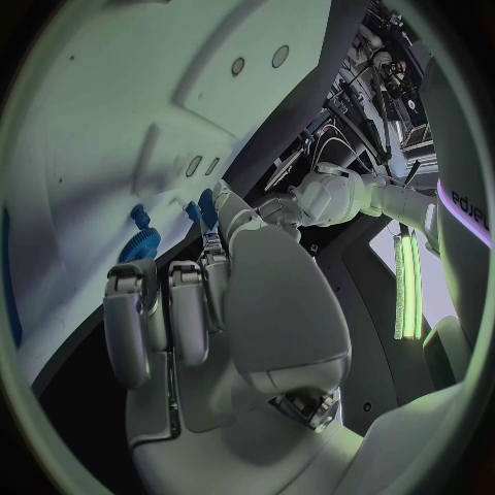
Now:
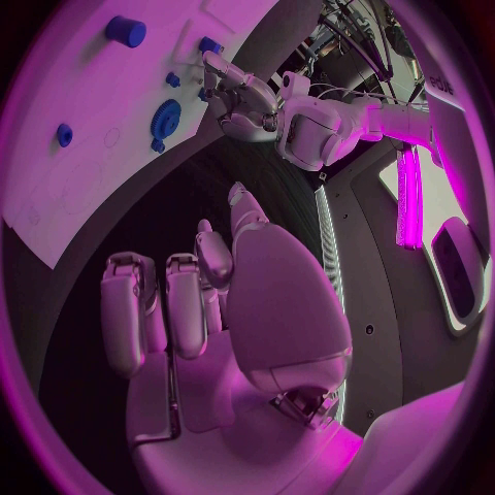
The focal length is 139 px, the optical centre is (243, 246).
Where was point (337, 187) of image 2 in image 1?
[328, 258]
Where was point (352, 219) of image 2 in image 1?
[344, 291]
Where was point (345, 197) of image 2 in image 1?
[337, 269]
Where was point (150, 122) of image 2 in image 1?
[117, 259]
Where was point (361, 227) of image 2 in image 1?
[354, 299]
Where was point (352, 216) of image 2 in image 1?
[344, 288]
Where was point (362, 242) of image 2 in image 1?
[355, 315]
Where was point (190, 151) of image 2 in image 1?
[178, 248]
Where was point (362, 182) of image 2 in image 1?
[353, 252]
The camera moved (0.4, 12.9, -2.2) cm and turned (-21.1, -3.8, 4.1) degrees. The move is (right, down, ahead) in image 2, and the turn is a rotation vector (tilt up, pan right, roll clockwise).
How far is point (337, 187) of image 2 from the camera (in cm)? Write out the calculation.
Match in image 1: (328, 258)
Lens distortion: too large to triangulate
Estimated depth ≈ 226.8 cm
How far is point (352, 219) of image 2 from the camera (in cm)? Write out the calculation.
Match in image 1: (344, 291)
Lens distortion: too large to triangulate
Estimated depth ≈ 172.0 cm
